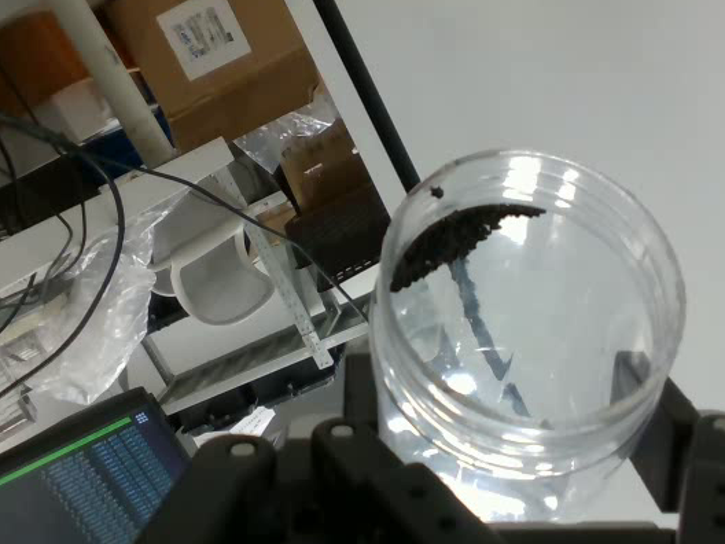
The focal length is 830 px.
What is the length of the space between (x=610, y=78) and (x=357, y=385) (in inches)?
33.18

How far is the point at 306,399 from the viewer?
342.7 centimetres

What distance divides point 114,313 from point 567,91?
1167 millimetres

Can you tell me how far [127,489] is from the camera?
88.3 centimetres

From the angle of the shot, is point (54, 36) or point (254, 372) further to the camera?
point (254, 372)

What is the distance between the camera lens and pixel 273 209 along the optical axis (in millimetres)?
3090

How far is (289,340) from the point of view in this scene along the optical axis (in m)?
3.382

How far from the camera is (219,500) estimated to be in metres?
0.125

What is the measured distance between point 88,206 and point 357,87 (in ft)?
0.868

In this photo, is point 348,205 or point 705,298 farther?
point 348,205

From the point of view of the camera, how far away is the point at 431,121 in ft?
3.268

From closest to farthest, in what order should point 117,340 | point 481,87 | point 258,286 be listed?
1. point 481,87
2. point 117,340
3. point 258,286

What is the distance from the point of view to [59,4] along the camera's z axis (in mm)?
945

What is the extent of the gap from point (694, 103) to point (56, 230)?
0.669 m

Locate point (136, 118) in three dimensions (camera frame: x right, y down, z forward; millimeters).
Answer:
(-261, -177, 972)

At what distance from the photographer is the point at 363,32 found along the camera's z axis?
97.2cm

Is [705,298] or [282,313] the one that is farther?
[282,313]

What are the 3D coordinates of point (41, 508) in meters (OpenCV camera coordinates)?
(-0.341, 0.253, 0.890)

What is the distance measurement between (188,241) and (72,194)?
1095 mm

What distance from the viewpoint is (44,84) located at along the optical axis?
3.465 ft

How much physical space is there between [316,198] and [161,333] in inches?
79.92

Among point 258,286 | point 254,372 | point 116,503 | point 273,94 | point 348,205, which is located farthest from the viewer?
point 254,372

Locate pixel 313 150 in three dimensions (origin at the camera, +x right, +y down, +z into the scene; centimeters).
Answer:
(-10.0, -24.9, 170.4)
